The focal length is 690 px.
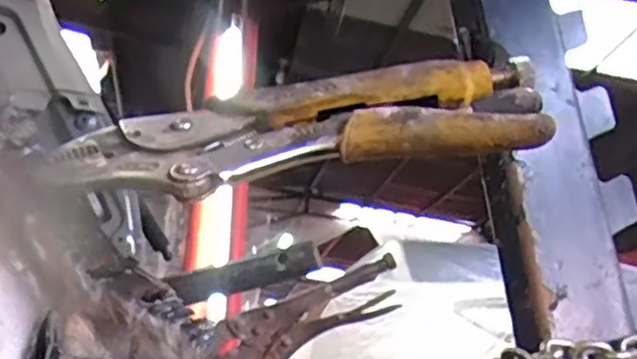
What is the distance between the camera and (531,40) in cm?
82.1

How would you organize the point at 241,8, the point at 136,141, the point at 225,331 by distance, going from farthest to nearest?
the point at 241,8
the point at 225,331
the point at 136,141

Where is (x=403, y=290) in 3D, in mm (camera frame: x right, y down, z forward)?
(314, 411, 2561)

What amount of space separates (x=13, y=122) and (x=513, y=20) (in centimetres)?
66.1

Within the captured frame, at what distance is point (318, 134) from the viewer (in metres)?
0.286

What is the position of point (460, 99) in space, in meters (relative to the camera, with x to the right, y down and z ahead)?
(0.064, -0.036, 0.311)

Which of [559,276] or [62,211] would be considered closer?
[62,211]

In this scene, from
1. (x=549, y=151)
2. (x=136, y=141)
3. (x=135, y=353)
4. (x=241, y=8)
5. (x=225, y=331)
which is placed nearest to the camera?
(x=136, y=141)

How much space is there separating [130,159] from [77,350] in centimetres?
8.7

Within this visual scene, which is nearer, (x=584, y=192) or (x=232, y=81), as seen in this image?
(x=584, y=192)

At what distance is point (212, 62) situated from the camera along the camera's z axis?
2.704m

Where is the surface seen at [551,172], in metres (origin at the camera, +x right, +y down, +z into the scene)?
(0.256, -0.008, 0.757)

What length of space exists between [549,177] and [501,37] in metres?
0.171

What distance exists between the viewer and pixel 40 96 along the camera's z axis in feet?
4.612

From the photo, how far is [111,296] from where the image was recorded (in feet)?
1.099

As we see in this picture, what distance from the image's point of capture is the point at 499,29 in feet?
2.608

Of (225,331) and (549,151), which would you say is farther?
(549,151)

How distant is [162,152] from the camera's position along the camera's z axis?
282 millimetres

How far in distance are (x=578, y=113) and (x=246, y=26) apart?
187.0cm

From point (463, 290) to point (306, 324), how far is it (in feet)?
4.751

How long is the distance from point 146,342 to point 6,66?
125.7 cm

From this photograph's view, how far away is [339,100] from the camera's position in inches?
11.74

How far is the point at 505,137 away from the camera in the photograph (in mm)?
283
